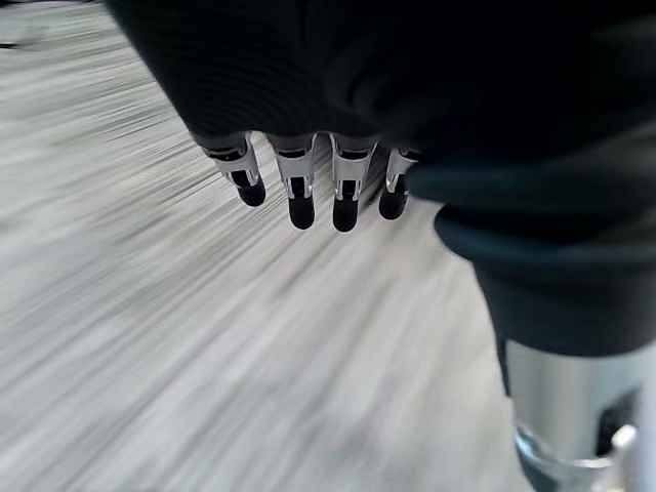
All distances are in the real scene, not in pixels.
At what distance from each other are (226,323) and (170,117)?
0.47 meters

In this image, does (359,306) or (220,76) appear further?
(359,306)

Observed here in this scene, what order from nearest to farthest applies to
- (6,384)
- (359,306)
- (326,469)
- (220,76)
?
1. (220,76)
2. (6,384)
3. (326,469)
4. (359,306)

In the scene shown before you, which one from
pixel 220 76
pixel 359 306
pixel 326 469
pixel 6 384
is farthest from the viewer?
pixel 359 306

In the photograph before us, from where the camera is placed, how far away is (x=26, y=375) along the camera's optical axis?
0.40m

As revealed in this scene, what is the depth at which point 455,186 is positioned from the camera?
0.208 feet

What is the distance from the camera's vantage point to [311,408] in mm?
547

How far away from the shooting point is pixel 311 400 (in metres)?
0.55

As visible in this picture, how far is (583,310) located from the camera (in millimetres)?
60

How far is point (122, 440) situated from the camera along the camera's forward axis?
0.42m

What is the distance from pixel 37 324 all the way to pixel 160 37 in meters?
0.53

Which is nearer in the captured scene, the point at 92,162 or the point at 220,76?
the point at 220,76

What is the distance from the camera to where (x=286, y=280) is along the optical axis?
63.3 cm

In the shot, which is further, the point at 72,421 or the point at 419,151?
the point at 72,421

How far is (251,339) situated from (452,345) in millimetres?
486

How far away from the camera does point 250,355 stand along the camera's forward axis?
539 millimetres

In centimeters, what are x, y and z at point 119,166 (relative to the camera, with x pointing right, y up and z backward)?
(-39.1, 17.8, -58.3)

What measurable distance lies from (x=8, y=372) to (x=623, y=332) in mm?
581

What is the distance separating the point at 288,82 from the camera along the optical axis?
6.8 centimetres

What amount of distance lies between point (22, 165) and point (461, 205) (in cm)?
70.4

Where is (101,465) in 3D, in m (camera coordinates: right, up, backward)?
(-0.289, -0.250, -0.397)

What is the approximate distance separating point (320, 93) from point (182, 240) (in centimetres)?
56.9

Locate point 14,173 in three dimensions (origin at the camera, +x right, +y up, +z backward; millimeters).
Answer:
(-502, 143, -499)
